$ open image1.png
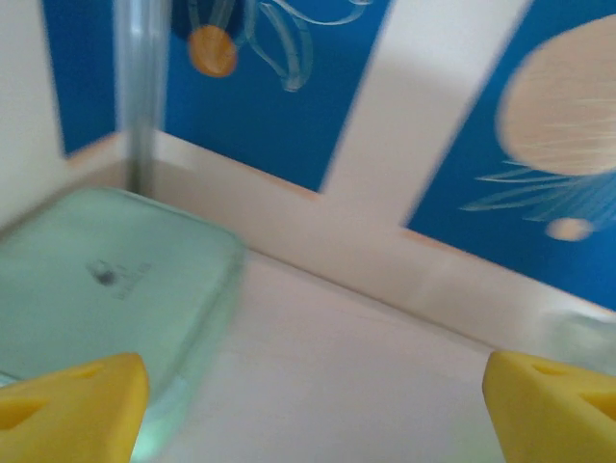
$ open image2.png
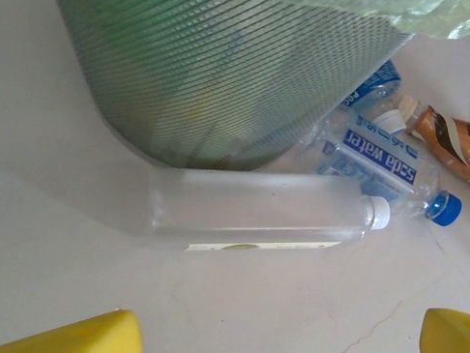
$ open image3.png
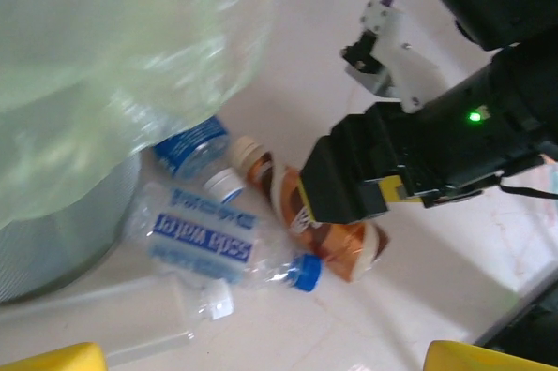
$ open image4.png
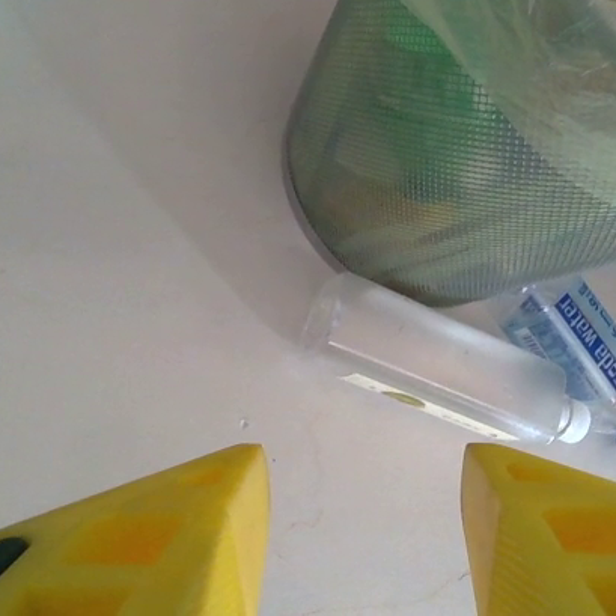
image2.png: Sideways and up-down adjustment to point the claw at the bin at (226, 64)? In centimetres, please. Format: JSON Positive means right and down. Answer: {"right_cm": -2, "down_cm": -5}
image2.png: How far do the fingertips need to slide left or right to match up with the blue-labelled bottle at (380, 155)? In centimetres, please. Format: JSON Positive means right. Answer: {"right_cm": 9}
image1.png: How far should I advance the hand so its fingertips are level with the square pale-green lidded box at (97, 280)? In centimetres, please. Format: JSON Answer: {"answer_cm": 24}
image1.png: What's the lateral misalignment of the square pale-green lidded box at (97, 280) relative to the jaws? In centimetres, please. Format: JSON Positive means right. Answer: {"right_cm": -21}
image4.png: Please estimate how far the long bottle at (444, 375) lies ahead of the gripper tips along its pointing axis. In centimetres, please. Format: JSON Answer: {"answer_cm": 24}
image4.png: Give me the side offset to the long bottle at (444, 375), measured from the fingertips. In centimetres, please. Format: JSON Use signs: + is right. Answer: {"right_cm": 5}
